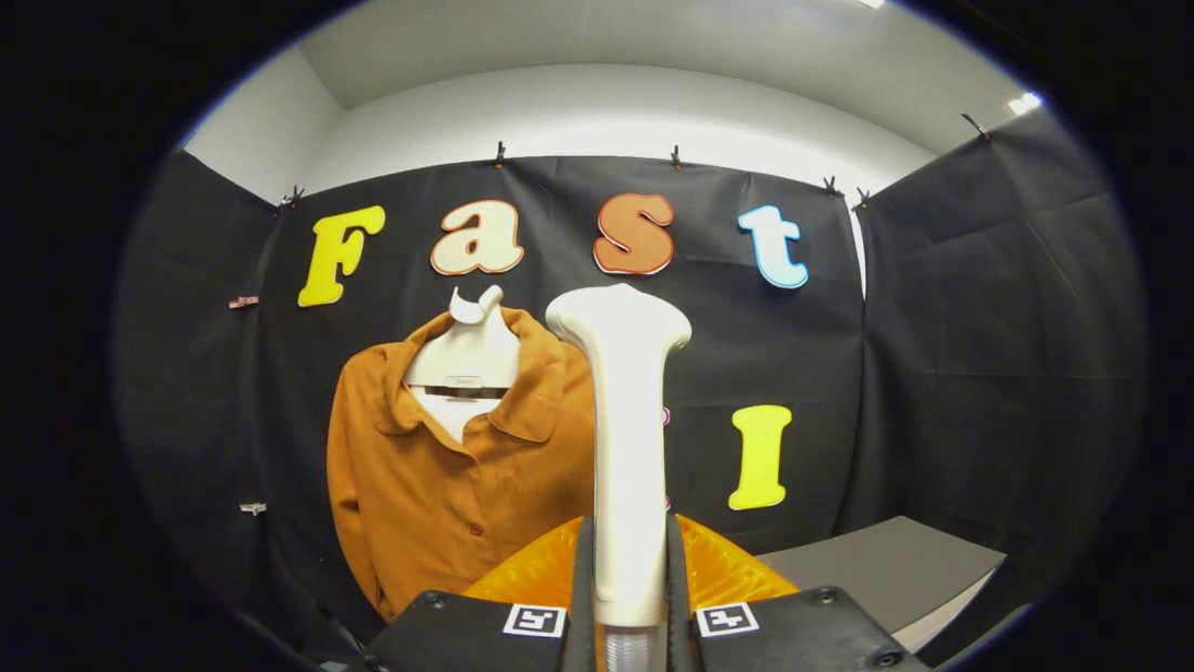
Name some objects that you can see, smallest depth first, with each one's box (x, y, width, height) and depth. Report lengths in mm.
1. brown button-up shirt: [327, 308, 267, 314], 326 mm
2. white clothes hanger: [404, 285, 116, 104], 382 mm
3. yellow letter: [430, 200, 94, 75], 761 mm
4. brown letter s: [593, 193, 81, 82], 816 mm
5. yellow letter: [729, 404, 63, 106], 841 mm

